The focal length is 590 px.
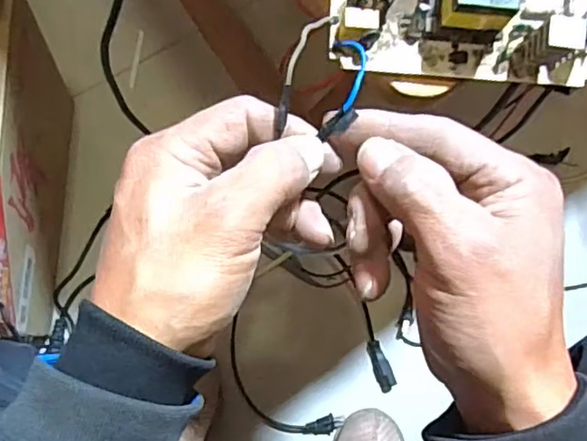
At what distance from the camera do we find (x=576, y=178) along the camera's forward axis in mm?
891

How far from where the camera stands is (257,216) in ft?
0.759

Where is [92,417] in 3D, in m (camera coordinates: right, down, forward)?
(-0.076, 0.075, 0.211)

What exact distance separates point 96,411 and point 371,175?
145 millimetres

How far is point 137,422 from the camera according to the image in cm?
21.8

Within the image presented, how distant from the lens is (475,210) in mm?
234

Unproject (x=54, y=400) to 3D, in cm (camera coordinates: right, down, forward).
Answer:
(-9.1, 6.9, 21.3)

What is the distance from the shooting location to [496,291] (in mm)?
221

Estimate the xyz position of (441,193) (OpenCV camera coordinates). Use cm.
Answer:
(5.6, -0.8, 23.2)

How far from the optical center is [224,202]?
0.752ft

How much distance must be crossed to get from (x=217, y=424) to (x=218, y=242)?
591mm

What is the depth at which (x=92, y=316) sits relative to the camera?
224mm

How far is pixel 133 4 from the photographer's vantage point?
84.8cm

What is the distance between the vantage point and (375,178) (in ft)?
0.826
